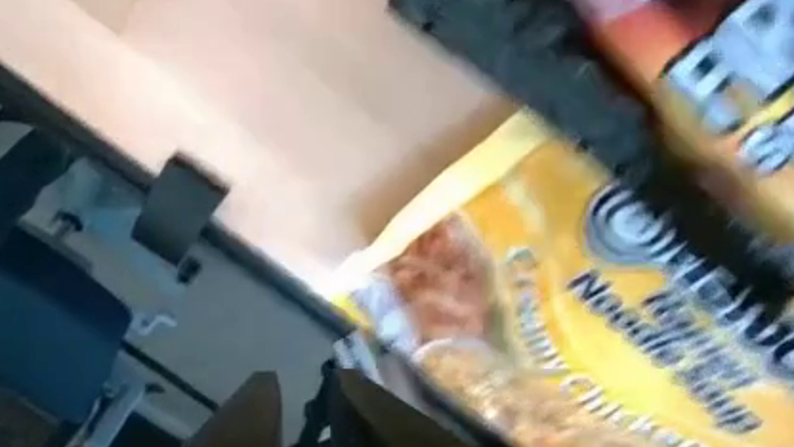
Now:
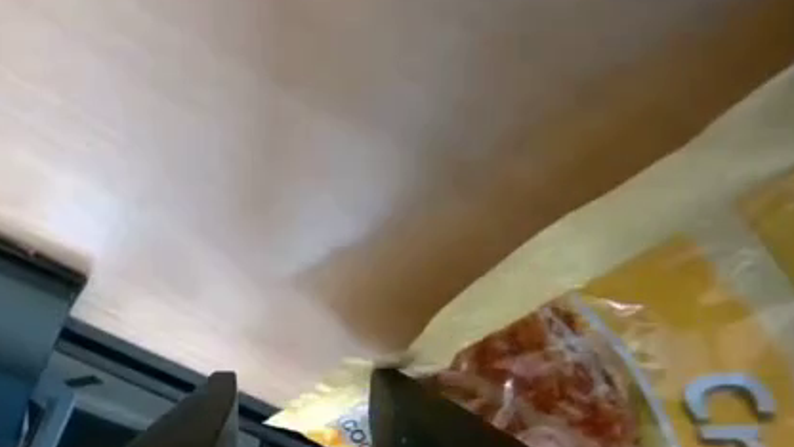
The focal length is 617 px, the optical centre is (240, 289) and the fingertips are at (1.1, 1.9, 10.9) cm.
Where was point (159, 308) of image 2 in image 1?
[262, 216]
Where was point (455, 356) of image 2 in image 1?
[406, 247]
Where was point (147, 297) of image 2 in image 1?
[257, 207]
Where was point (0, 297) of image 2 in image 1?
[180, 198]
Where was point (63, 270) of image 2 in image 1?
[219, 183]
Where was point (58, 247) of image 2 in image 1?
[217, 170]
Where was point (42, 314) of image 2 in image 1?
[200, 211]
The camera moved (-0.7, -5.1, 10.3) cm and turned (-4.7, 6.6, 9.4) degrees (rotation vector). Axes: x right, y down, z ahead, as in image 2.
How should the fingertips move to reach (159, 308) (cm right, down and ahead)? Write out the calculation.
Match in image 1: (262, 216)
Lens distortion: small
Without the rotation = (262, 216) rotated by (4.7, -6.6, -9.4) degrees = (174, 167)
Shift in y = 167 - 308 = -141 px
Pixels from centre = 167 - 289 = -122 px
Depth = (focal length * move down - pixels from centre * move ahead) / shift = (617 * (-5.1) - (-122) * 10.3) / (-141) = (-3146.7 - (-1256.6)) / (-141) = -1890.1 / (-141) = 13.4 cm
Right of the camera = (x - centre x) * depth / focal length = (159 - 240) * 13.4 / 617 = -1.8 cm
Down from the camera = (y - centre y) * depth / focal length = (308 - 289) * 13.4 / 617 = 0.4 cm
Offset = (right, down, depth) - fingertips = (-1.8, 0.4, 13.4) - (1.1, 1.9, 10.9) = (-2.9, -1.5, 2.5) cm
Is that point where the fingertips would close? no
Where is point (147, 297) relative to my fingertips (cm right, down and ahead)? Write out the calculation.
Match in image 1: (257, 207)
Lens distortion: small
Without the rotation = (257, 207) rotated by (4.7, -6.6, -9.4) degrees = (168, 159)
Shift in y = 159 - 297 = -138 px
Pixels from centre = 159 - 289 = -130 px
Depth = (focal length * move down - pixels from centre * move ahead) / shift = (617 * (-5.1) - (-130) * 10.3) / (-138) = (-3146.7 - (-1339)) / (-138) = -1807.7 / (-138) = 13.1 cm
Right of the camera = (x - centre x) * depth / focal length = (147 - 240) * 13.1 / 617 = -2.0 cm
Down from the camera = (y - centre y) * depth / focal length = (297 - 289) * 13.1 / 617 = 0.2 cm
Offset = (right, down, depth) - fingertips = (-2.0, 0.2, 13.1) - (1.1, 1.9, 10.9) = (-3.1, -1.7, 2.2) cm
Is that point where the fingertips would close? no
